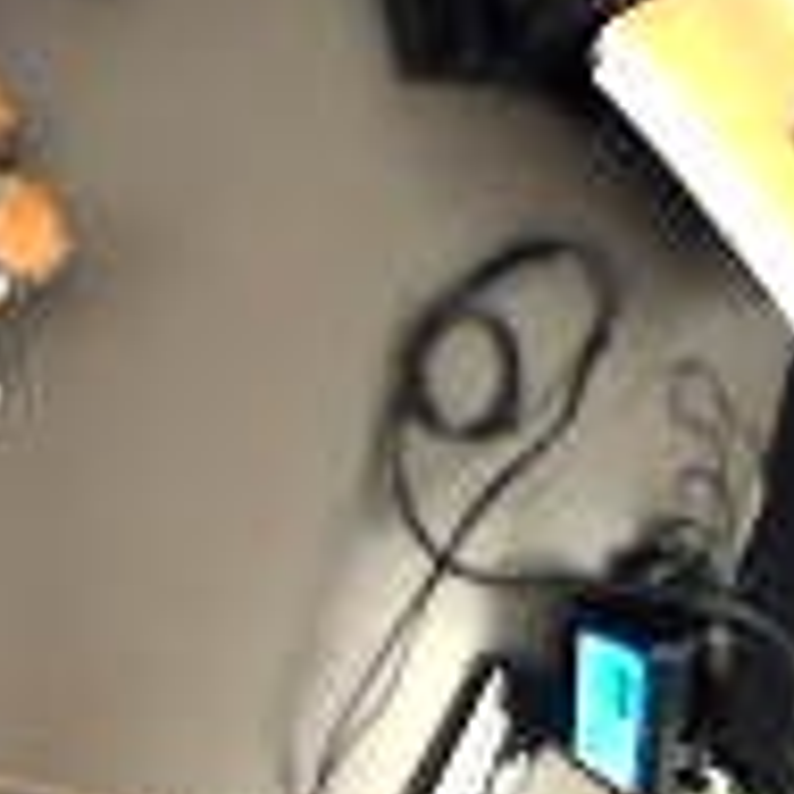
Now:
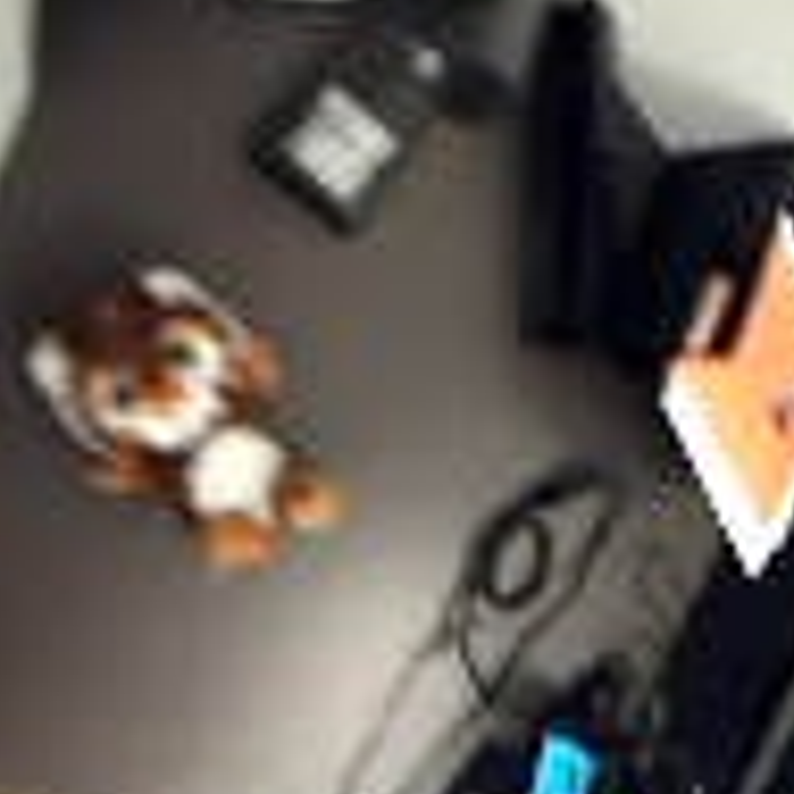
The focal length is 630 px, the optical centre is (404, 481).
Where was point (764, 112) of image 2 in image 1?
out of view
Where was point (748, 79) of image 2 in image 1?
out of view
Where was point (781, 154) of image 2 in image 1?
out of view
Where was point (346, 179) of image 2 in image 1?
out of view
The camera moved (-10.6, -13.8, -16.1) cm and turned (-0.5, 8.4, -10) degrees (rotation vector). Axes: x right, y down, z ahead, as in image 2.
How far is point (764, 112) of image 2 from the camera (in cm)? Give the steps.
Match in image 1: out of view, so can't triangulate
Depth ≈ 45.4 cm
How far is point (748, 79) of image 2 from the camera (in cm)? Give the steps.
Match in image 1: out of view, so can't triangulate
Depth ≈ 43.1 cm
